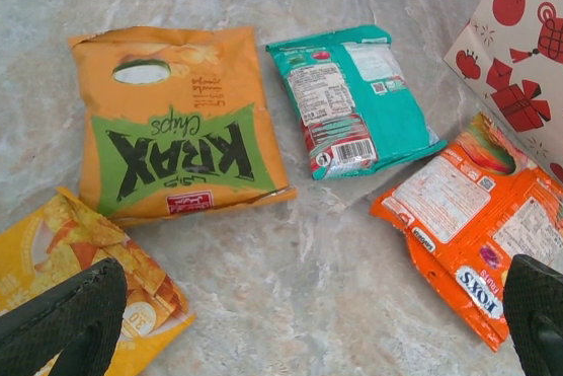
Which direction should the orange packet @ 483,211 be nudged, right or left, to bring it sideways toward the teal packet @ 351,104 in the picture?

Left

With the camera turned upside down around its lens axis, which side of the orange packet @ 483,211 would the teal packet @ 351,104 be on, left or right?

Right

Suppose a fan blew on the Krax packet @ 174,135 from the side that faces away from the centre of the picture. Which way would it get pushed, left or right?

Right

